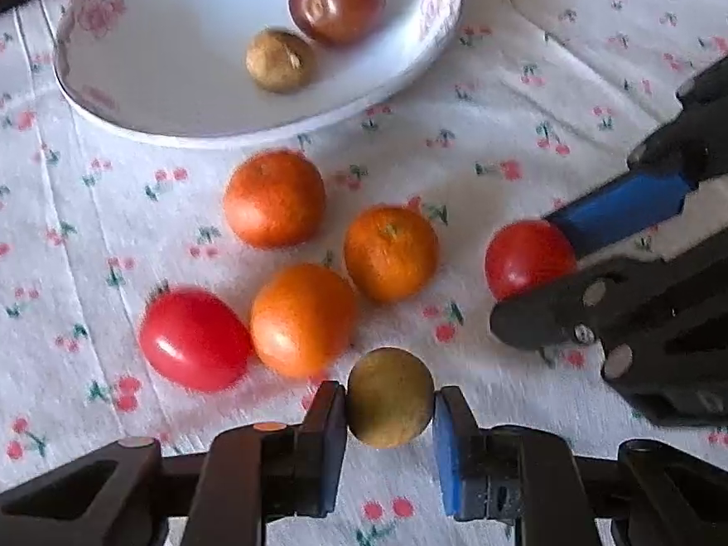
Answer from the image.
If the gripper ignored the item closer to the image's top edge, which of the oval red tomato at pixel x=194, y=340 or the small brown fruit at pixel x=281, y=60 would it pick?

the oval red tomato

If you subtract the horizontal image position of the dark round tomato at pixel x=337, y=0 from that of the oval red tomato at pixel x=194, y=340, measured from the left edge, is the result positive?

no

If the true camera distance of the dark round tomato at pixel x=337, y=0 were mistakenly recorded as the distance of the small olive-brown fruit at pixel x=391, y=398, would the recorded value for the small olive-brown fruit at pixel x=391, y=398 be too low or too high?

too high

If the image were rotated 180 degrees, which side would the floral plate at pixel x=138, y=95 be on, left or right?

right

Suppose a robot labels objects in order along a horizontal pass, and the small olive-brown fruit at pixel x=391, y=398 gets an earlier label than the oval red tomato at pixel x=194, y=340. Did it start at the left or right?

right

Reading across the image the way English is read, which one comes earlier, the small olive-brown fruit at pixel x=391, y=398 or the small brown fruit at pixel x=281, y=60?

the small brown fruit

